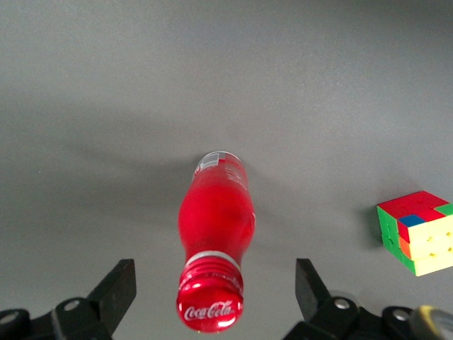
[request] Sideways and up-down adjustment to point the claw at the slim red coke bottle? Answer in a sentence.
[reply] That's 0.2 cm right and 2.0 cm up.
